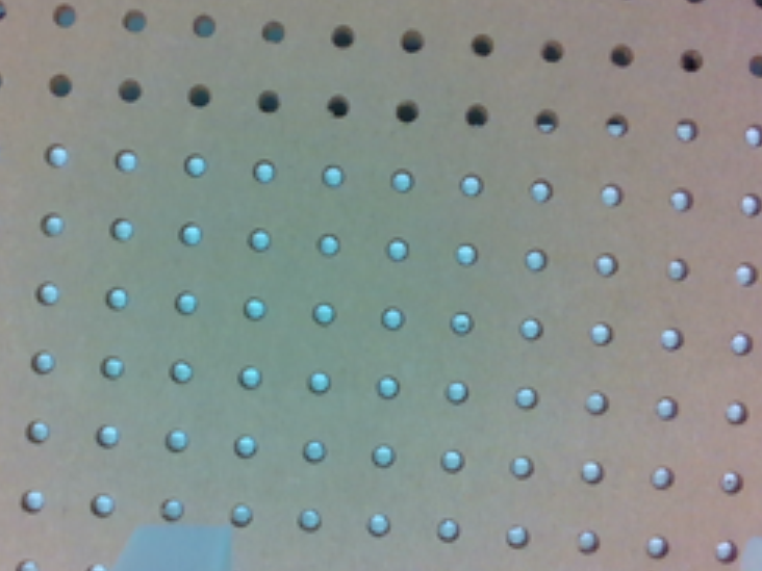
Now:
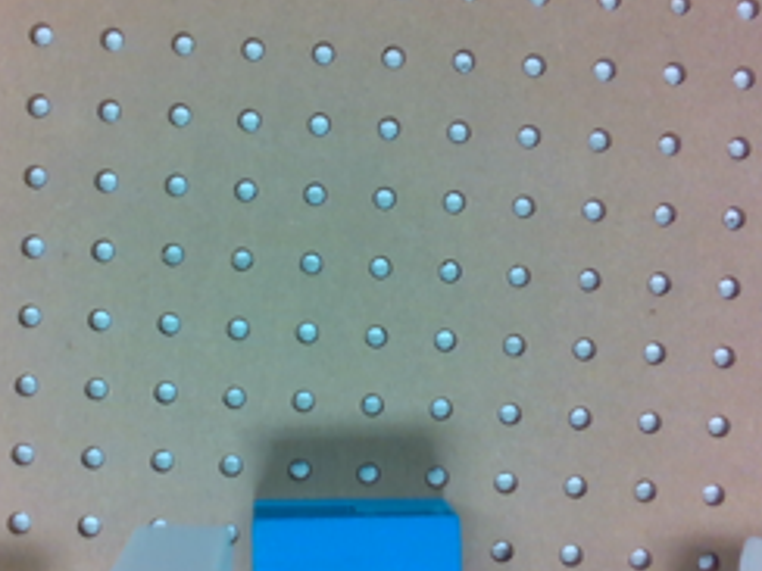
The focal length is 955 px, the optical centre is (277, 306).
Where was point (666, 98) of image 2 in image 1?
[663, 362]
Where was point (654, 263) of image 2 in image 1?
[652, 526]
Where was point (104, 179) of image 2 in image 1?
[106, 434]
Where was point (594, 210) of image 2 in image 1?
[593, 471]
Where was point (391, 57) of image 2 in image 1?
[391, 317]
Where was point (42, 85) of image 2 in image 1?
[46, 343]
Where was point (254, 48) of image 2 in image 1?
[256, 306]
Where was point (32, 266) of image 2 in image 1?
[32, 522]
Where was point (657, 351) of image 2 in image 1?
out of view
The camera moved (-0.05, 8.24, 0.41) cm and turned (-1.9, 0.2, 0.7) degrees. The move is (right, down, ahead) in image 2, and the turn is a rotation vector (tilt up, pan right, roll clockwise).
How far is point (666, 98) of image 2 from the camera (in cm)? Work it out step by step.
In image 1: (663, 362)
Lens distortion: small
Corrected for the turn = (663, 362) rotated by (1.9, -0.2, -0.7) degrees = (659, 326)
Shift in y = 326 − 98 = 228 px
Pixels from centre = 326 − 306 = 20 px
Depth = (focal length × move down − pixels from centre × move ahead) / shift = (955 × 8.24 − 20 × 0.41) / 228 = (7869.2 − 8.2) / 228 = 7861 / 228 = 34.5 cm
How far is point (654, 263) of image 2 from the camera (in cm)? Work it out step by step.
In image 1: (652, 526)
Lens distortion: small
Corrected for the turn = (652, 526) rotated by (1.9, -0.2, -0.7) degrees = (648, 488)
Shift in y = 488 − 263 = 225 px
Pixels from centre = 488 − 306 = 182 px
Depth = (focal length × move down − pixels from centre × move ahead) / shift = (955 × 8.24 − 182 × 0.41) / 225 = (7869.2 − 74.62) / 225 = 7794.58 / 225 = 34.6 cm
